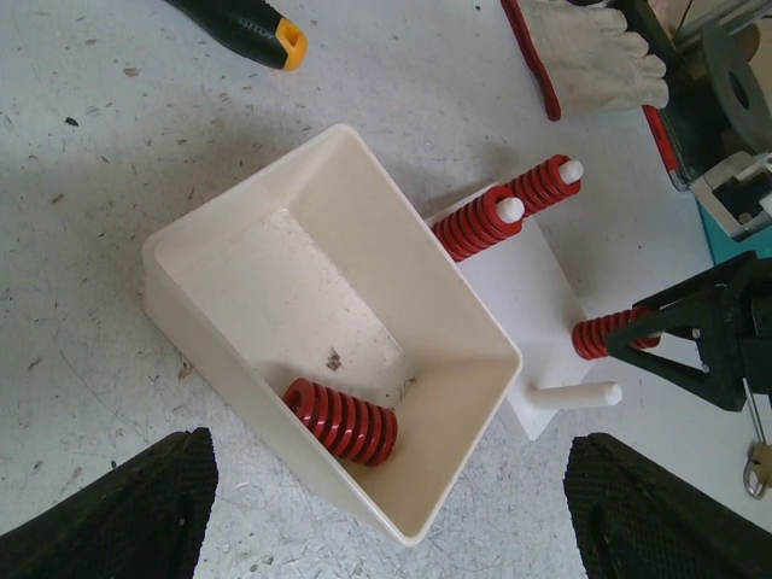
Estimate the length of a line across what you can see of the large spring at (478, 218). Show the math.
Real span ~ 2.8 cm
Edges: (468, 202), (493, 243)
Apparent span = sqrt((493 - 468)**2 + (243 - 202)**2) = 48 px
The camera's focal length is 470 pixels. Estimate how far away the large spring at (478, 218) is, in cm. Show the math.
Depth = focal length * real span / apparent span = 470 * 2.8 / 48 = 27.4 cm
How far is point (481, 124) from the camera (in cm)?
38.4
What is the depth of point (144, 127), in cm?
22.8
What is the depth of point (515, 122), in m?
0.412
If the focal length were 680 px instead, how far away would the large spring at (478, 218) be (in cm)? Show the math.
Depth = focal length * real span / apparent span = 680 * 2.8 / 48 = 39.7 cm
